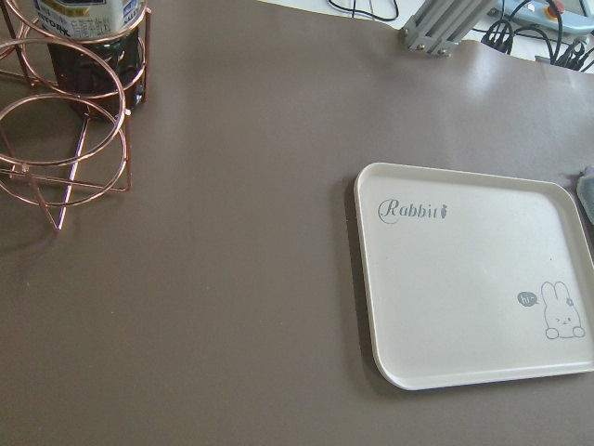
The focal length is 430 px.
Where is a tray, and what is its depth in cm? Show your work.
Pixel: (479, 269)
Edge pixels: (468, 173), (490, 381)
Span in the image = sqrt((490 - 468)^2 + (381 - 173)^2) = 209 px
Real span ≈ 22.2 cm
Distance from the camera = focal length * real span / span in the image = 430 * 22.2 / 209 = 45.7 cm
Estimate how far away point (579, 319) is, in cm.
48.3
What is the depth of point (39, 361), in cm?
29.7
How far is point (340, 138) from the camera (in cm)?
45.3
